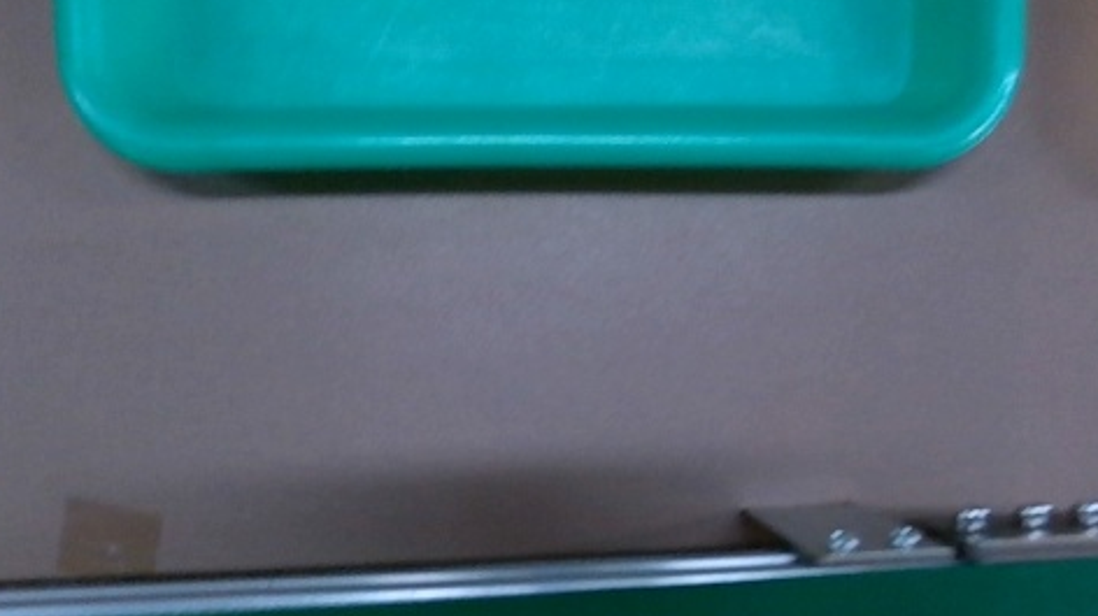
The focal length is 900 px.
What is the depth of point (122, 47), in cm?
24.0
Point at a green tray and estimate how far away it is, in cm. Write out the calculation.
Location: (268, 22)
Edge pixels: (59, 20), (1020, 20)
Size in the image = 1020 - 59 = 961 px
True size ~ 25.0 cm
Distance = focal length * true size / size in the image = 900 * 25.0 / 961 = 23.4 cm
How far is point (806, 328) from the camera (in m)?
0.263
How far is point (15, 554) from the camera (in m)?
0.266
